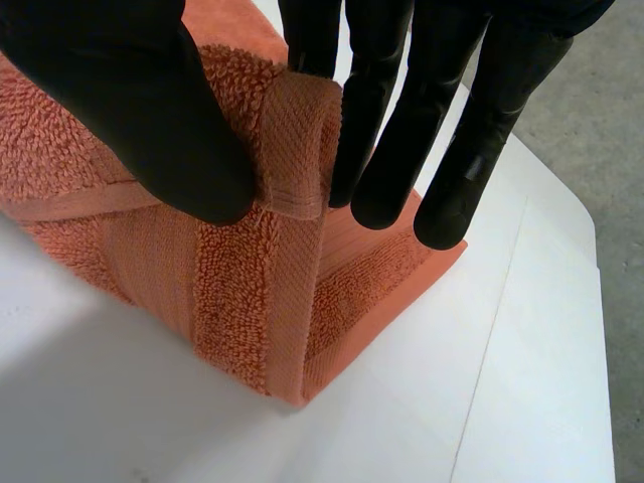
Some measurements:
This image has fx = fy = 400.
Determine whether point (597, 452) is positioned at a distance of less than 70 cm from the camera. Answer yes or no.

Yes.

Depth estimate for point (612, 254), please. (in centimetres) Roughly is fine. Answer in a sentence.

In this image, the depth of point (612, 254) is roughly 63 cm.

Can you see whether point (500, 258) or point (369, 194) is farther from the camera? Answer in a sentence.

Comparing point (369, 194) and point (500, 258), the more distant object is point (500, 258).

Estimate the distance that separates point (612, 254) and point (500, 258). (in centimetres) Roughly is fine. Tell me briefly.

The straight-line distance between point (612, 254) and point (500, 258) is 41 cm.

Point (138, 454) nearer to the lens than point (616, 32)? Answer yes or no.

Yes.

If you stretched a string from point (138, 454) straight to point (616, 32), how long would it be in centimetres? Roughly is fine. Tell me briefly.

Point (138, 454) and point (616, 32) sit about 67 cm from each other.

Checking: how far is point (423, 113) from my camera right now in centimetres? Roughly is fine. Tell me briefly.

Judging by eye, point (423, 113) is 12 cm from the camera.

